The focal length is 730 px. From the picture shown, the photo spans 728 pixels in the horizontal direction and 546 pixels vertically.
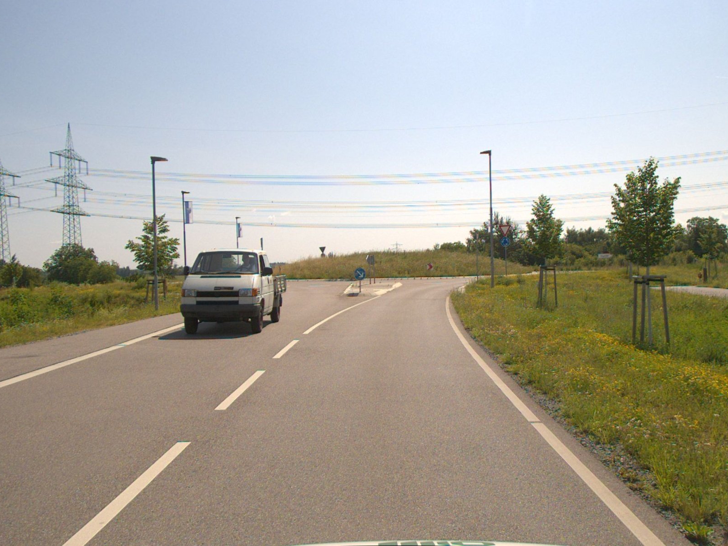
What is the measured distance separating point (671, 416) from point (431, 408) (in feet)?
8.03

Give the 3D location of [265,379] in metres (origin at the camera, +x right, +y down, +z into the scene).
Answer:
(-1.32, 1.38, 10.04)

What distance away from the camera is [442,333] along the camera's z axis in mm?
16641

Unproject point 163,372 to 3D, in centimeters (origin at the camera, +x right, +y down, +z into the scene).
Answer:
(-296, 140, 1102)

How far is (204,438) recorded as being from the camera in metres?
6.65

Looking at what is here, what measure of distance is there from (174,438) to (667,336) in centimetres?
1258

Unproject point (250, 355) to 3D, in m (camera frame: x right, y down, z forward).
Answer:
(-1.97, 1.37, 12.89)

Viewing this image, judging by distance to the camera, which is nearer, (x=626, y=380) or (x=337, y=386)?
(x=626, y=380)

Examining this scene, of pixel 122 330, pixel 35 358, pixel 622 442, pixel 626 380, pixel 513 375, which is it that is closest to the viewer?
pixel 622 442

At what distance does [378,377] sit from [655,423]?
4272 mm

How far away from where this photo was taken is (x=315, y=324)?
19.2m

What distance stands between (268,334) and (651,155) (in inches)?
367

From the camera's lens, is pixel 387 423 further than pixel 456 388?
No

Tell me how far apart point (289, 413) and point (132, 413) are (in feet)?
5.52

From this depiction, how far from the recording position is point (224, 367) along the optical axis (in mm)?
11386

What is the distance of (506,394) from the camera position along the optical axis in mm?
8760

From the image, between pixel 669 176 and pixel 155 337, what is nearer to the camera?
pixel 669 176

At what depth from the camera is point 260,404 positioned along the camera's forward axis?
836 cm

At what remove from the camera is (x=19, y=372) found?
11.4 m

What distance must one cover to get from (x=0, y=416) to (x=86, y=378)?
2.61 m

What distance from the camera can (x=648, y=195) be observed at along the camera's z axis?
50.5 feet

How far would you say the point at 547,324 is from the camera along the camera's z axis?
16264 mm

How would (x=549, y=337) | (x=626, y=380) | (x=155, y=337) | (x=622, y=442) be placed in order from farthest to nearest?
(x=155, y=337), (x=549, y=337), (x=626, y=380), (x=622, y=442)
